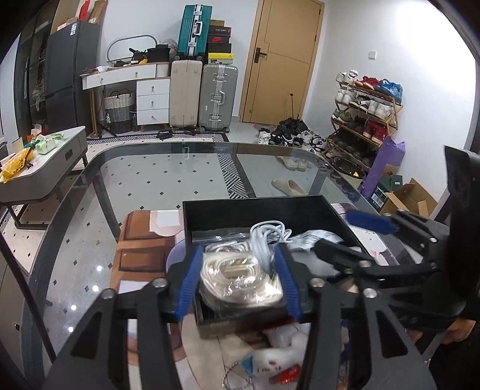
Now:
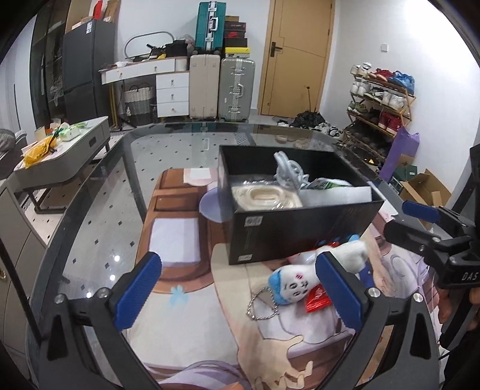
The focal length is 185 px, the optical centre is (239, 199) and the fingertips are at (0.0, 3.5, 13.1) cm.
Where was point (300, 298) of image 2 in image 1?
[273, 375]
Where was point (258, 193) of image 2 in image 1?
[230, 264]
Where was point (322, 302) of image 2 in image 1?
[295, 376]
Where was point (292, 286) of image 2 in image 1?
[265, 370]
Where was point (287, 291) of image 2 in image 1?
[260, 373]
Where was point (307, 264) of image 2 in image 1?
[282, 349]
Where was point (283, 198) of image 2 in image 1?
[258, 271]
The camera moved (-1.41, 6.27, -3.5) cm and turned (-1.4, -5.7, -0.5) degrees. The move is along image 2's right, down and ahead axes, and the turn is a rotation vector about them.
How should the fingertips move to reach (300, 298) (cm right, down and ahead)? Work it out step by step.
Same point in image 1: (273, 375)
Lens distortion: too large to triangulate
Depth ≈ 13.6 cm
Right of the camera ≈ 5.2 cm
Down from the camera ≈ 8.5 cm
From the fingertips = (right, down, depth) - fingertips = (5.2, 8.5, 13.6) - (0.0, 3.5, 13.1) = (5.2, 5.0, 0.5) cm
Between the fingers? no
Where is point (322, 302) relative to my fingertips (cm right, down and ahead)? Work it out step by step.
Same point in image 1: (295, 376)
Lens distortion: too large to triangulate
Depth ≈ 13.3 cm
Right of the camera ≈ 7.4 cm
Down from the camera ≈ 9.2 cm
From the fingertips = (right, down, depth) - fingertips = (7.4, 9.2, 13.3) - (0.0, 3.5, 13.1) = (7.4, 5.7, 0.2) cm
Between the fingers? no
